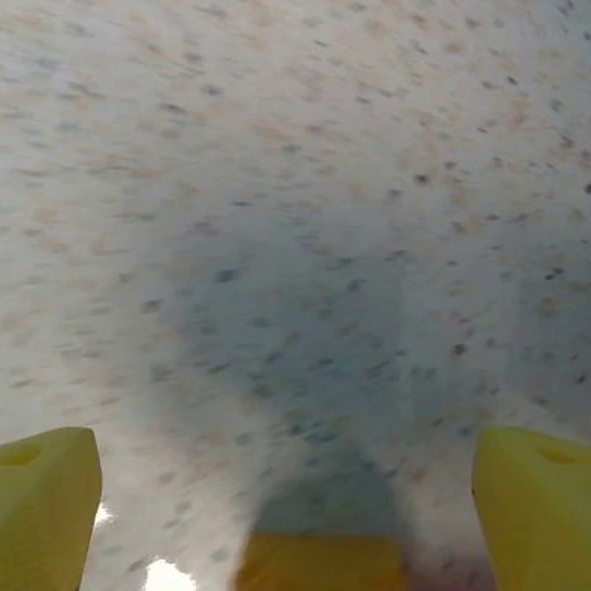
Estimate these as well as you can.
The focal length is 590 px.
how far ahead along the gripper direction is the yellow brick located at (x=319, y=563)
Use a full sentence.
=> Projected onto the approach axis, the distance from the fingertips to the yellow brick located at (x=319, y=563) comes to 0.4 in.
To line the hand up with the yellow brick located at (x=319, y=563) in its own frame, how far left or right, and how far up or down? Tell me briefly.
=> You'd move 0.3 in to the right and 1.6 in down.
